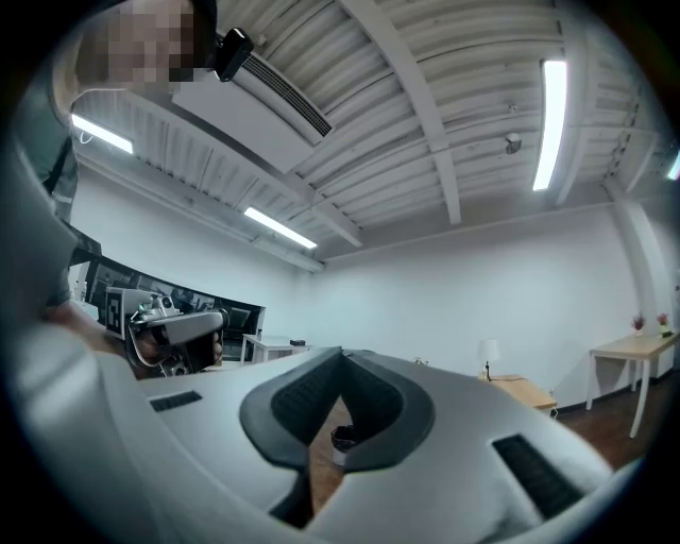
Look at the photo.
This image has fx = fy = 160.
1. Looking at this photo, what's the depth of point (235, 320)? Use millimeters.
2735mm
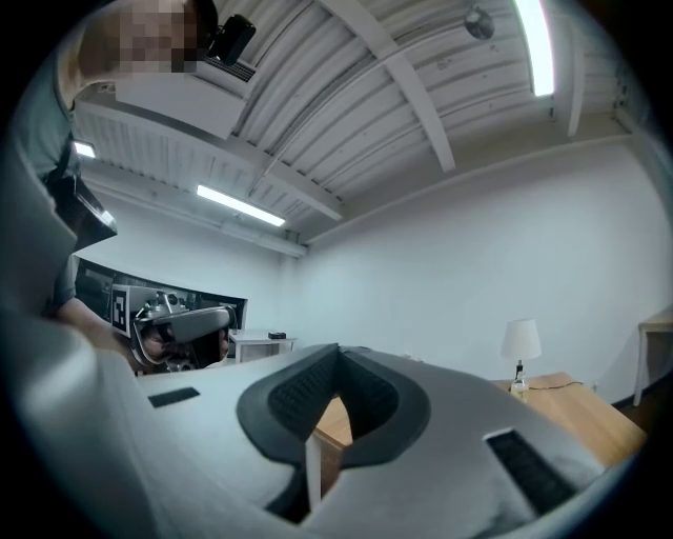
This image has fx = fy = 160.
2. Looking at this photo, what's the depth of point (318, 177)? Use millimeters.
1874mm
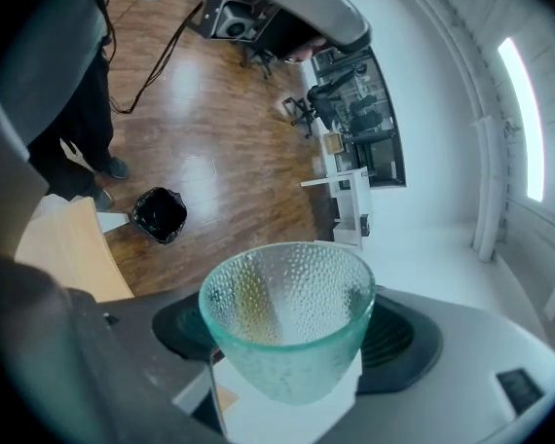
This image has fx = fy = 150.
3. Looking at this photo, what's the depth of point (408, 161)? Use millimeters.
1531mm
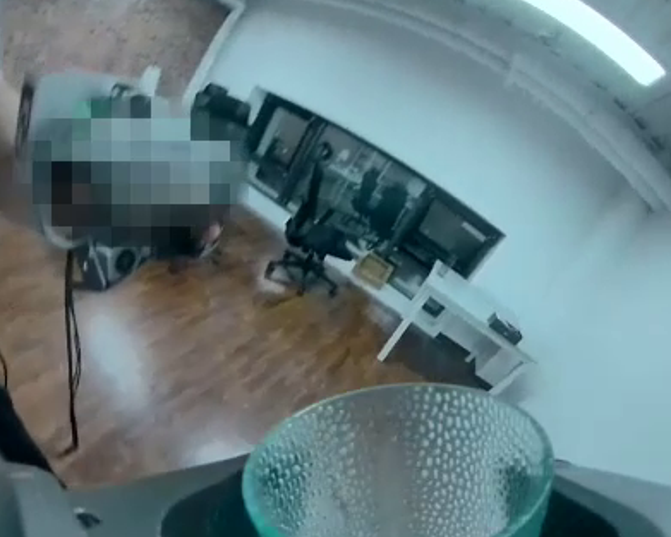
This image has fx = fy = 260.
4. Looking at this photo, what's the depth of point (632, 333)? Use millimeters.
813mm
